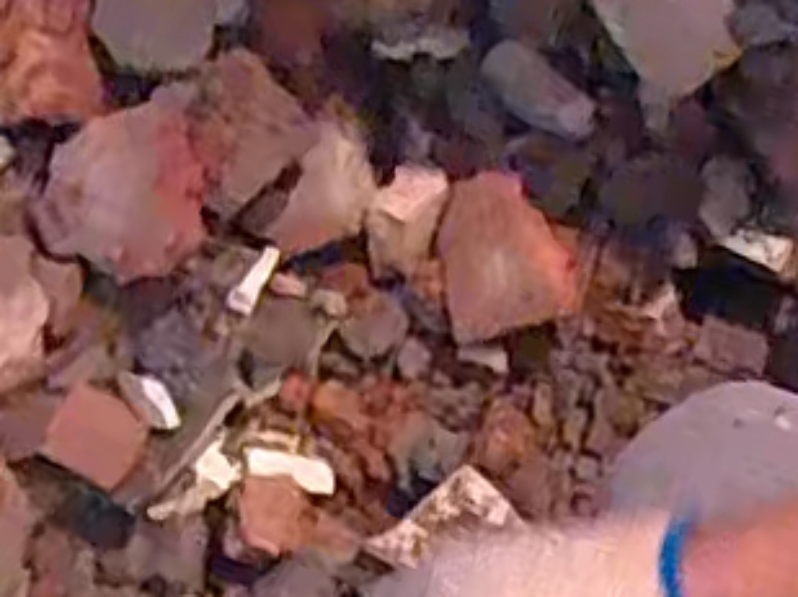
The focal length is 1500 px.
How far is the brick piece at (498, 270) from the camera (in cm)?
85.1
